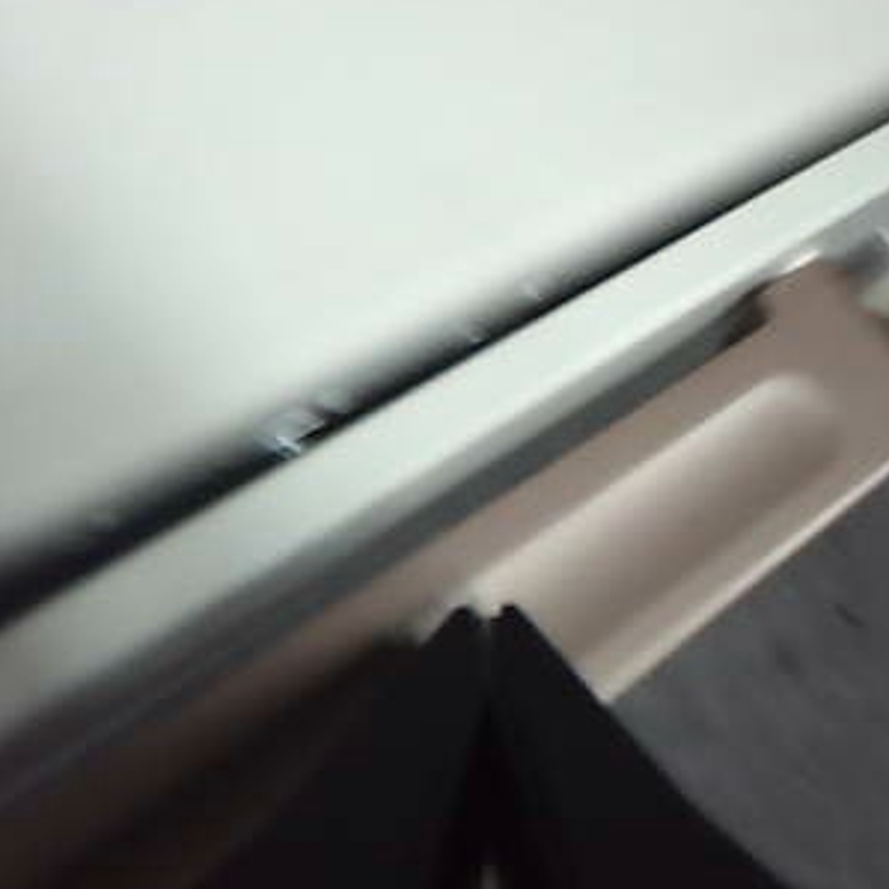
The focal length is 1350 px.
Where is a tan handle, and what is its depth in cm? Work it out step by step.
Pixel: (655, 524)
Opposite edges: (628, 418), (757, 577)
Size in pixels = √((757 − 628)² + (577 − 418)²) = 205 px
True size ≈ 2.1 cm
Distance from the camera = focal length × true size / size in pixels = 1350 × 2.1 / 205 = 13.8 cm
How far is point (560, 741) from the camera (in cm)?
9.2
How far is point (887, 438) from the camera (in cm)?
15.0
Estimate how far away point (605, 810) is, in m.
0.083
